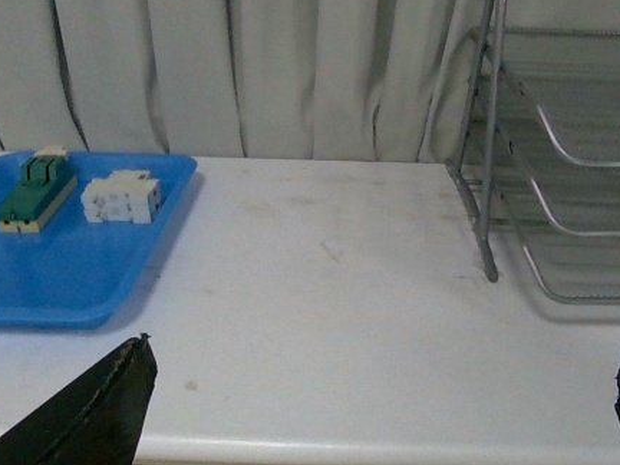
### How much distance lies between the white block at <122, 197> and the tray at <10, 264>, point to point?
129 millimeters

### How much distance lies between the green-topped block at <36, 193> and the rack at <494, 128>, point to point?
498 millimeters

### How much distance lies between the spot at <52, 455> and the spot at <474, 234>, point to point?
590 millimeters

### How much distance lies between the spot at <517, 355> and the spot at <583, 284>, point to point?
134 millimeters

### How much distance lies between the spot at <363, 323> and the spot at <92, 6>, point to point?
491 millimeters

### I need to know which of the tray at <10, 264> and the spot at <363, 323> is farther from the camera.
the tray at <10, 264>

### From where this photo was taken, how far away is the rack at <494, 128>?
545 millimeters

